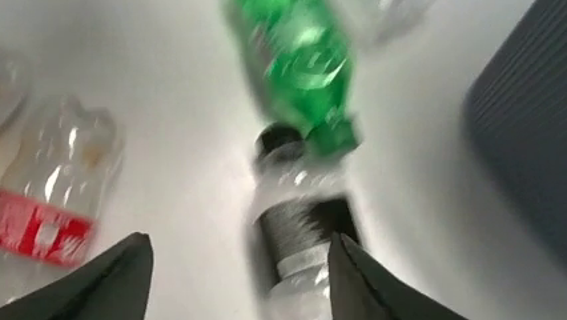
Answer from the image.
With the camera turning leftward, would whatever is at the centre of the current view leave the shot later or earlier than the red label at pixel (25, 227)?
earlier

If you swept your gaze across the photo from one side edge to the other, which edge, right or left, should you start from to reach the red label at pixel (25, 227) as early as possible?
left

